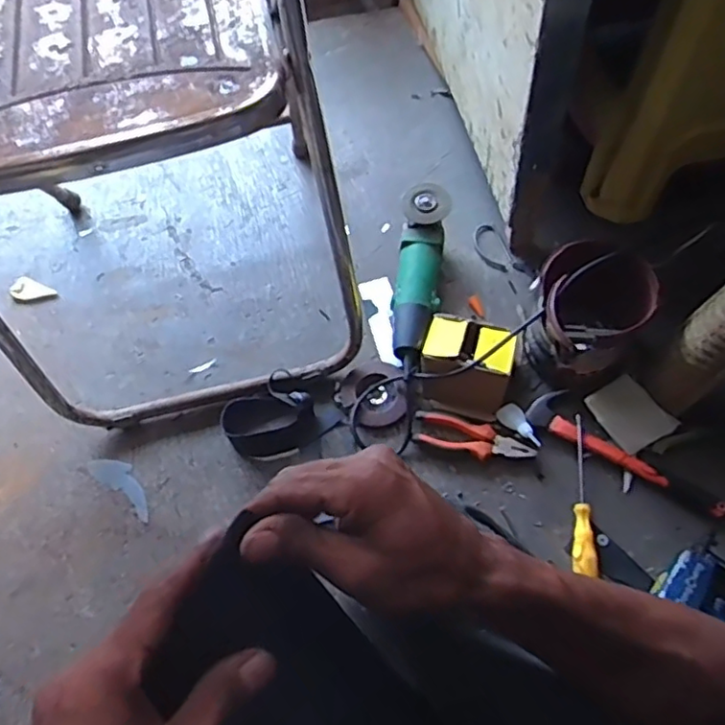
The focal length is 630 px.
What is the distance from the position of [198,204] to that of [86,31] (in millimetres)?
426

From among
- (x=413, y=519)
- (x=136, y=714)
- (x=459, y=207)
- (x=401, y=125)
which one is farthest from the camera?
(x=401, y=125)

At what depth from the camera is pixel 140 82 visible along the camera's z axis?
1.951 ft

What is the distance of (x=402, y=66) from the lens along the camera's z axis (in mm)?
1164

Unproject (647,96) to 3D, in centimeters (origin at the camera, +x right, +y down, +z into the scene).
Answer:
(38.3, -35.7, 84.3)

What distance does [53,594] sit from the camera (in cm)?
79.5

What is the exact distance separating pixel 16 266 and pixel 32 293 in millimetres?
78

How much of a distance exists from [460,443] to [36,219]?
2.656 feet

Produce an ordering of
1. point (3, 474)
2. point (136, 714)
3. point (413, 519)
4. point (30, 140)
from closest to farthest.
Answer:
point (136, 714) → point (413, 519) → point (30, 140) → point (3, 474)

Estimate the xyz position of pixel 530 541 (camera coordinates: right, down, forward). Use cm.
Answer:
(21.3, 22.6, 79.3)

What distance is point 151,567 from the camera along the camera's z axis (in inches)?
31.54

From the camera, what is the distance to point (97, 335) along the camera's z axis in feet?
3.14

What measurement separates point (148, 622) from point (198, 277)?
77.8cm

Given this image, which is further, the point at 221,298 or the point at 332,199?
the point at 221,298

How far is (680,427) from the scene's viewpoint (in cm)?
82.7

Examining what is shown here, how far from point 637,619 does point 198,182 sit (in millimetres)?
956

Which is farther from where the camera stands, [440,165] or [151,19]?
[440,165]

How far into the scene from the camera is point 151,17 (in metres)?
0.64

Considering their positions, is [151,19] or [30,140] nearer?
[30,140]

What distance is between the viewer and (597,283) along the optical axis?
85.3 centimetres

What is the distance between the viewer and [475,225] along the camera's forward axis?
1003mm

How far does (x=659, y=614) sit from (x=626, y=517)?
1.554 feet

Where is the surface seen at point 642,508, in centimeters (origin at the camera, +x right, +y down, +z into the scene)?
(36.2, 18.9, 81.3)
